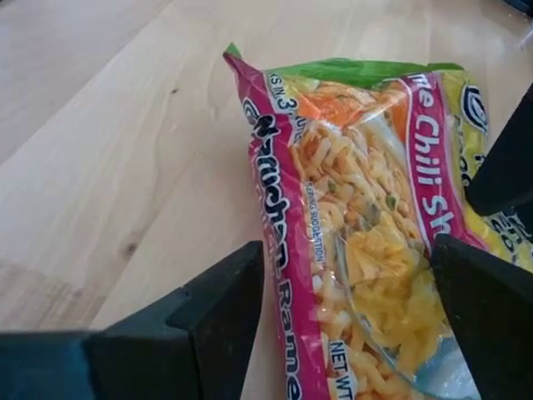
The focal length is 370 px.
Operator: Compute the distance along the gripper's forward axis from the finger tips to the packet near column 358, row 167. Tell me briefly.
Robot: It's 0.5 in.
Operator: how far to strafe and how far to raise or lower to aim at the packet near column 358, row 167
Tell me briefly.
Robot: Roughly 0.1 in right and 1.0 in up.
